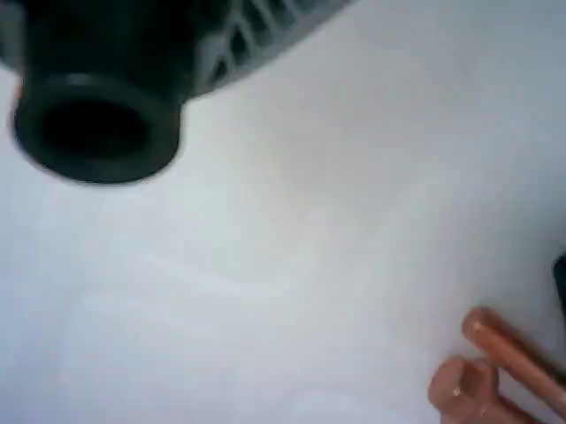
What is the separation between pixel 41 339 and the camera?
0.564ft

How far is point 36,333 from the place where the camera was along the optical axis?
6.80 inches

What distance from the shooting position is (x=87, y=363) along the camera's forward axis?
172 mm

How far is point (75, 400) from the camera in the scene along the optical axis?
0.165 m

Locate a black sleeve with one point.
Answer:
(96, 124)

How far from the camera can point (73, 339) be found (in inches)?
6.90

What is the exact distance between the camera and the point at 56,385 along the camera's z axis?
0.165 meters

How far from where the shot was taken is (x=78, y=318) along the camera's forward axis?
0.589 feet
